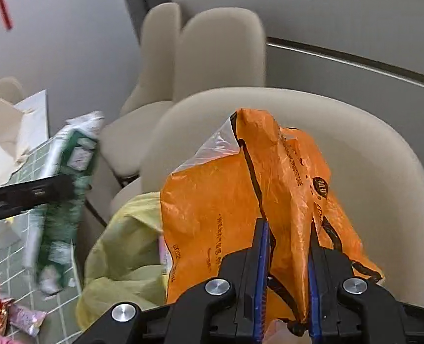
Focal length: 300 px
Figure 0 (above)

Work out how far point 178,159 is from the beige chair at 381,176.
24.6 cm
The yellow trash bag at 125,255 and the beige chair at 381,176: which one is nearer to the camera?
the beige chair
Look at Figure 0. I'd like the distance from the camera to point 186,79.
92.2 cm
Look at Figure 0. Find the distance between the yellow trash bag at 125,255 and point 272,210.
29.1 cm
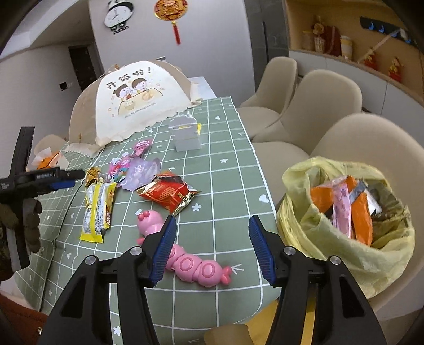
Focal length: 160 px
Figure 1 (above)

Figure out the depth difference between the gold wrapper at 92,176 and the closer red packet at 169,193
6.8 cm
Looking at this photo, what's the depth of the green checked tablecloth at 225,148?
32.8 cm
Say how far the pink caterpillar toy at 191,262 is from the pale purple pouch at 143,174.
20.7 cm
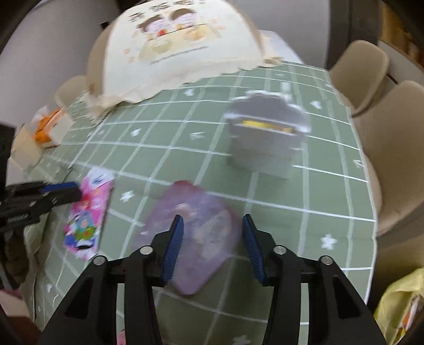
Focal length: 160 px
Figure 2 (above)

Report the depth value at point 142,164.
18.1 cm
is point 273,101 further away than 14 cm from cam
no
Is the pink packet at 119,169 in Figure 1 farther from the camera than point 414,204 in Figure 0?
yes
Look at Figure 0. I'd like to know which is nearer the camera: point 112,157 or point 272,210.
point 272,210
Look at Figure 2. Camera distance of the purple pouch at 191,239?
11.7 cm
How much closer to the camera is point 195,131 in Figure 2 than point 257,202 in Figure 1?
3.6 cm
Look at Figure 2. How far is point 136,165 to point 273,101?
16.4 cm
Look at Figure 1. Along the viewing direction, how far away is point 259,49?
130.4 cm
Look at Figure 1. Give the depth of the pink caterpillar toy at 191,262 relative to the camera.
15.6 cm
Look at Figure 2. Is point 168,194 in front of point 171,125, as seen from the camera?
yes
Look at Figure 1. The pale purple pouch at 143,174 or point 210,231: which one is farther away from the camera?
the pale purple pouch at 143,174
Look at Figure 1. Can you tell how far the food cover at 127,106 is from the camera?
45.3 cm
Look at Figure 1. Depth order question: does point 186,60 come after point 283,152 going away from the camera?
yes
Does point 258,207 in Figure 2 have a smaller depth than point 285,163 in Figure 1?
yes
